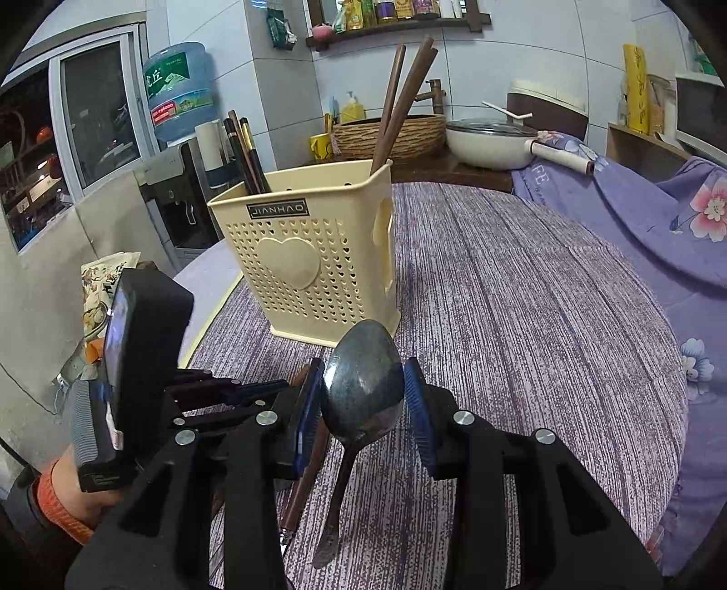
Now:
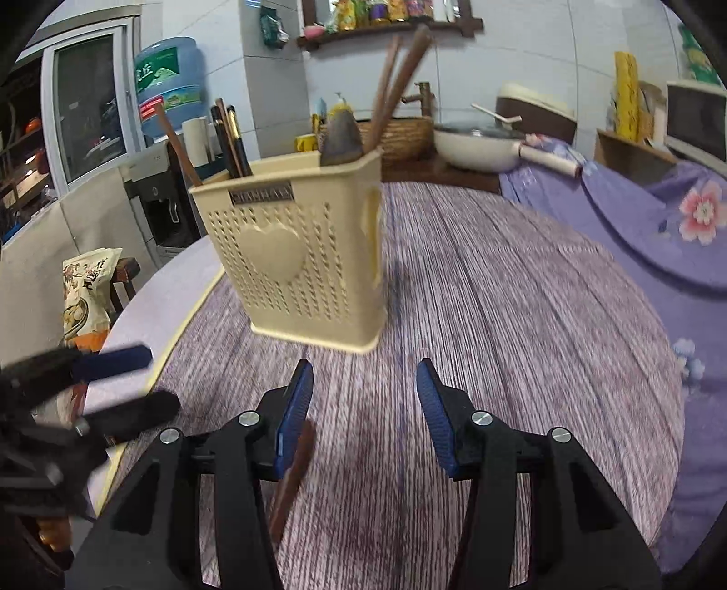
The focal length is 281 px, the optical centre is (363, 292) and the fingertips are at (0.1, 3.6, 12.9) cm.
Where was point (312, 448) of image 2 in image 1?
[328, 444]
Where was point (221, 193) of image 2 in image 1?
[239, 206]
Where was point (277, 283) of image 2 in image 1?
[295, 290]
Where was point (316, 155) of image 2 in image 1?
[329, 166]
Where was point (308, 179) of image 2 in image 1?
[321, 195]
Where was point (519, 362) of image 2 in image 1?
[525, 363]
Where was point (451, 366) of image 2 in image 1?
[460, 367]
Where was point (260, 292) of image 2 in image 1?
[279, 297]
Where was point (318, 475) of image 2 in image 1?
[333, 469]
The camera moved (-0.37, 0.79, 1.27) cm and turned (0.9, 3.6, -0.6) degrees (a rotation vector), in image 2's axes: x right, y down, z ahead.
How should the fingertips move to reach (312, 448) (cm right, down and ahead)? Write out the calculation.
Match in image 1: (328, 444)
Lens distortion: too large to triangulate
Depth ~ 17.1 cm
Right of the camera ~ -3.5 cm
Down from the camera ~ 10.9 cm
Offset = (right, down, depth) - fingertips = (-3.5, 10.9, 17.1) - (0.1, 3.6, 12.9) = (-3.6, 7.3, 4.2) cm
Would closing now pinch that exact spot? no
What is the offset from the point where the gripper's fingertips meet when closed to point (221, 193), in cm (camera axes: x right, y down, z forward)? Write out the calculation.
Match in image 1: (239, 206)
Lens distortion: too large to triangulate
Depth ~ 17.1 cm
Right of the camera ~ -10.1 cm
Down from the camera ~ -7.1 cm
Offset = (right, down, depth) - fingertips = (-10.1, -7.1, 17.1) - (0.1, 3.6, 12.9) = (-10.2, -10.7, 4.2) cm
Would closing now pinch that exact spot? no
